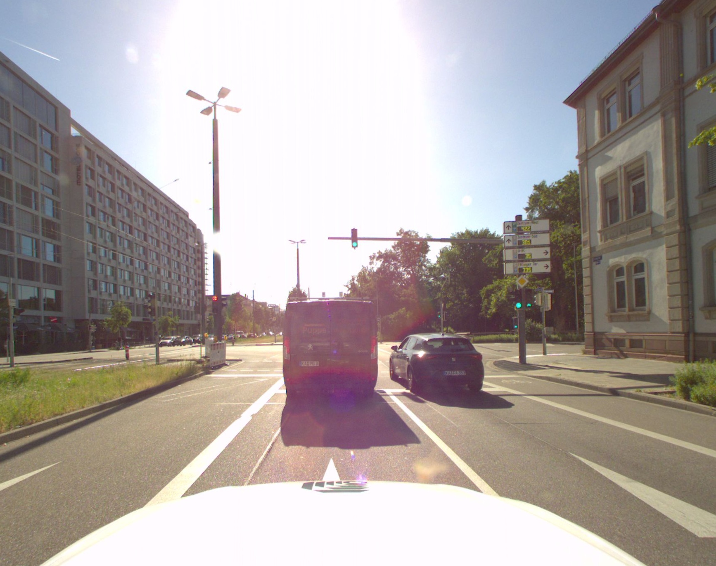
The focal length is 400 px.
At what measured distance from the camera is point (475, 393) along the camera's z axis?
941cm

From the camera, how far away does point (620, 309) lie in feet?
58.5

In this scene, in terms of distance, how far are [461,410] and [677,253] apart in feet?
39.4

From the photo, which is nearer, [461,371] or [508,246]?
[461,371]

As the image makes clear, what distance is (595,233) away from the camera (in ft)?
63.1

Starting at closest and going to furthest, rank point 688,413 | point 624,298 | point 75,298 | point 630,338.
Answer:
1. point 688,413
2. point 630,338
3. point 624,298
4. point 75,298

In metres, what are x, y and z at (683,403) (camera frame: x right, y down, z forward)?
(6.08, 2.26, 7.80)

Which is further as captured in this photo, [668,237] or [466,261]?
[466,261]

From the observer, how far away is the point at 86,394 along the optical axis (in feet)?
26.6

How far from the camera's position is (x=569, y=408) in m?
7.64

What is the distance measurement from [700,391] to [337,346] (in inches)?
271

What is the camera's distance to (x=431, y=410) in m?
7.30

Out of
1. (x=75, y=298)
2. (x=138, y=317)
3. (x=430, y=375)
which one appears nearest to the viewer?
(x=430, y=375)

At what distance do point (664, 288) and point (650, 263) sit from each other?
1.13 meters

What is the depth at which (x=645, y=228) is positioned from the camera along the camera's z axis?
644 inches

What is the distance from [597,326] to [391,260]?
5365 cm

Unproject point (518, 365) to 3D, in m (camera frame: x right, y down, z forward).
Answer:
(6.41, 3.31, 16.41)

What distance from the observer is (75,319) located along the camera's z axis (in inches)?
2182

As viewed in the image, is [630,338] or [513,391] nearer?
[513,391]

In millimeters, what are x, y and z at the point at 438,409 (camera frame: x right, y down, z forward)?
(1510, 2376, 7523)

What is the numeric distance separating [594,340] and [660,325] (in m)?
3.70

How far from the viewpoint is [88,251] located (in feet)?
191

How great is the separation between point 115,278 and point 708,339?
73348 millimetres
